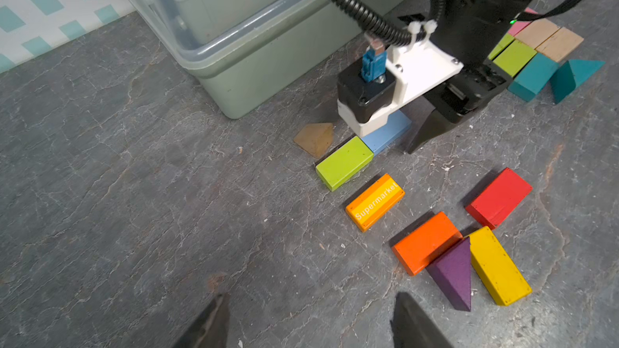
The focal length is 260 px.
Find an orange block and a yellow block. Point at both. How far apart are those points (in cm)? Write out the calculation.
Orange block: pixel (425, 244), depth ~ 25.1 cm
Yellow block: pixel (506, 283), depth ~ 23.2 cm
Difference in the image plane ~ 7.0 cm
Depth difference = 25.1 - 23.2 = 1.9 cm
Total distance = sqrt(difference in the image plane**2 + depth difference**2) = sqrt(7.0**2 + 1.9**2) = 7.3 cm
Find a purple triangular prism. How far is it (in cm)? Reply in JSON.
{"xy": [448, 270], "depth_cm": 22.9}
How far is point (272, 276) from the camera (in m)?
0.26
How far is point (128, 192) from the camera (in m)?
0.31
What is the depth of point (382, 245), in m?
0.27
